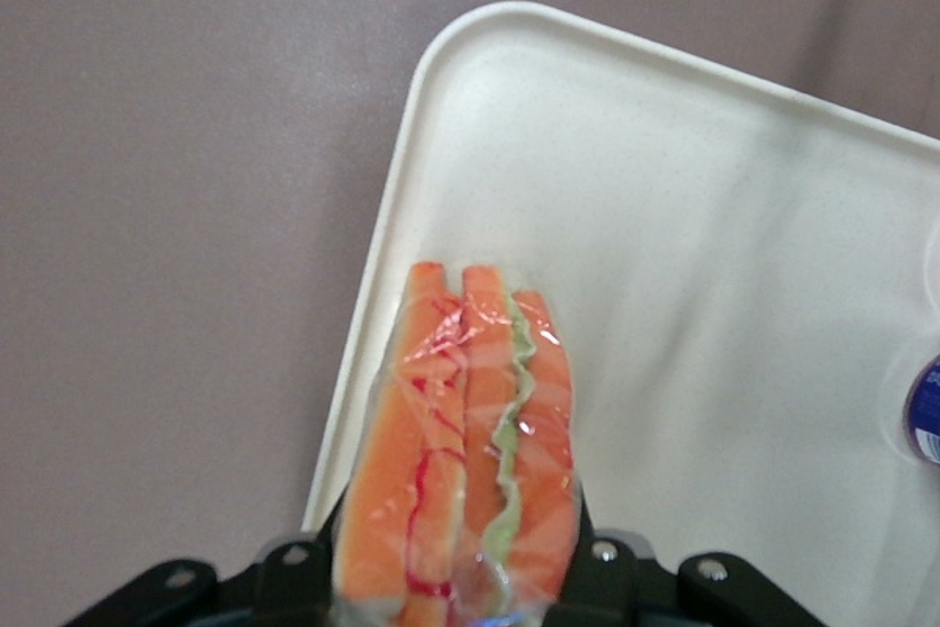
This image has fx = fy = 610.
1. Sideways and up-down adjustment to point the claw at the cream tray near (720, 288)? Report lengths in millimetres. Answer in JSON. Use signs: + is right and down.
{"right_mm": 85, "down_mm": -45}
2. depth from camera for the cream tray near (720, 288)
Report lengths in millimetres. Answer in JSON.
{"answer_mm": 215}
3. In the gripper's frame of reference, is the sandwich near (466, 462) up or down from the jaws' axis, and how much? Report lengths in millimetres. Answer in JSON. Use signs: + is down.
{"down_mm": -21}
